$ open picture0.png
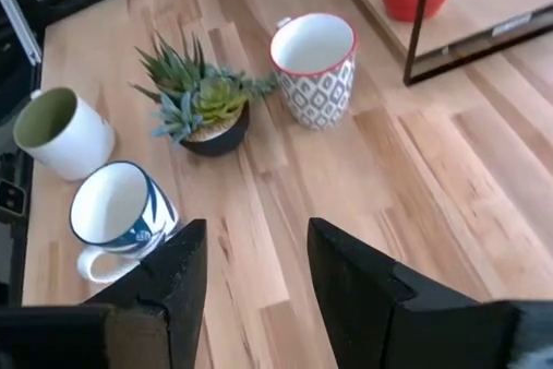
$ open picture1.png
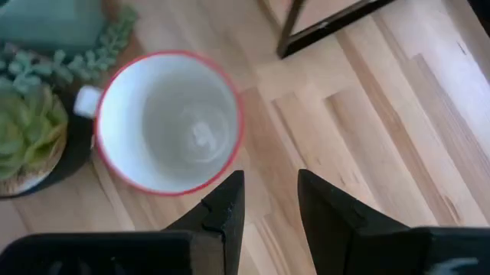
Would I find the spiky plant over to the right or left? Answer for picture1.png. Left
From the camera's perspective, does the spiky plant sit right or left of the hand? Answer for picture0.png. Left
